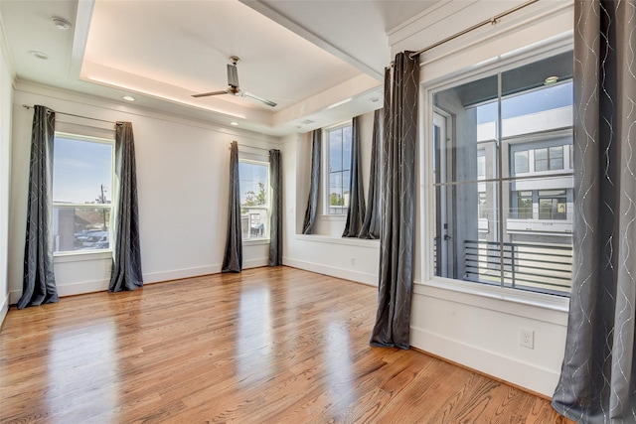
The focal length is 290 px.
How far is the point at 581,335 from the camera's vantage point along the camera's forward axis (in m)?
1.56

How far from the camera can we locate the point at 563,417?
162 centimetres

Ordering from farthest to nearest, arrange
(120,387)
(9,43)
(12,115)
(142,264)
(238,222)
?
(238,222)
(142,264)
(12,115)
(9,43)
(120,387)

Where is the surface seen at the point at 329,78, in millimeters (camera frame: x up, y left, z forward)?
(1852, -159, 4090)

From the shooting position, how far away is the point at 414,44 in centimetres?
245

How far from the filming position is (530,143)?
210 centimetres

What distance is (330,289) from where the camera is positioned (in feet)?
14.1

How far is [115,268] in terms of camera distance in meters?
4.13

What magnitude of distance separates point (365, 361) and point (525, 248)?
144 centimetres

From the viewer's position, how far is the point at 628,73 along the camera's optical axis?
4.66ft

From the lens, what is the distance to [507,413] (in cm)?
165

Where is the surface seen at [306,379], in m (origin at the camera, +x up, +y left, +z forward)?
(-1.13, 0.08, 1.98)

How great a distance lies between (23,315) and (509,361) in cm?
460

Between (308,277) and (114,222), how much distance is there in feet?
9.98

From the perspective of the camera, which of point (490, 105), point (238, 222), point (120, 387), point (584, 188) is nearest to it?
point (584, 188)

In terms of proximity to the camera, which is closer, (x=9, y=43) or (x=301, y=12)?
(x=301, y=12)

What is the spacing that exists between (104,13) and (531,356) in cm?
437

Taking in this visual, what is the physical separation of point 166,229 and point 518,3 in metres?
4.97

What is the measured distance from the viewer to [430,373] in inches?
81.4

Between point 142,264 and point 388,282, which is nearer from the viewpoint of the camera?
point 388,282

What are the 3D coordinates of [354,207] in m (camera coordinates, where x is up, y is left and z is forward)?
(0.08, -0.61, 4.97)

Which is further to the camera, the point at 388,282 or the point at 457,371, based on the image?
the point at 388,282

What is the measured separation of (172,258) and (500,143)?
473 centimetres
